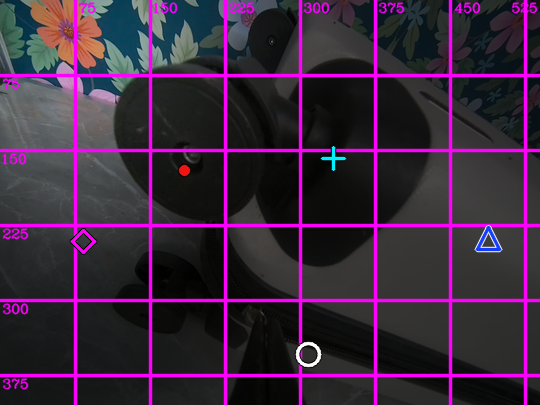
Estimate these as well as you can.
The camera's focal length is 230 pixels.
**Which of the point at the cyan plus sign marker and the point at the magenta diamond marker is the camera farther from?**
the point at the magenta diamond marker

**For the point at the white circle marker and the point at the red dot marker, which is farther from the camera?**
the point at the white circle marker

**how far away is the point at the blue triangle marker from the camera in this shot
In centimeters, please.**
around 9.5 centimetres

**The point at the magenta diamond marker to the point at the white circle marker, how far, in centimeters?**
around 23.6 centimetres

